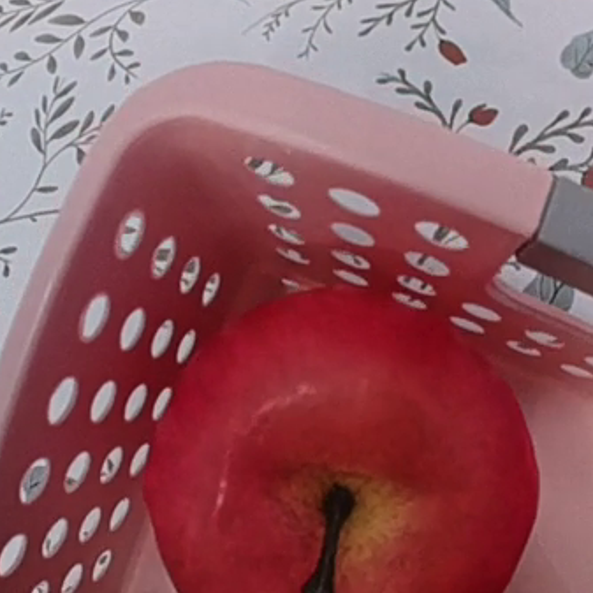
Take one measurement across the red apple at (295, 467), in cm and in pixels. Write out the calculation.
True span ≈ 6.4 cm
Endpoints: (168, 414), (518, 561)
Span in the image = √((518 - 168)² + (561 - 414)²) = 380 px
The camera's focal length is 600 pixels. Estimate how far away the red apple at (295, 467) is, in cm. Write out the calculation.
Distance = focal length · true span / span in the image = 600 · 6.4 / 380 = 10.1 cm
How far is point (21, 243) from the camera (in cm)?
16.4
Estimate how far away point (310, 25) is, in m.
0.166
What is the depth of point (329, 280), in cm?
15.1
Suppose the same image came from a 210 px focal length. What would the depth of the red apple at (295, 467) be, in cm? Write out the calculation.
Distance = focal length · true span / span in the image = 210 · 6.4 / 380 = 3.5 cm
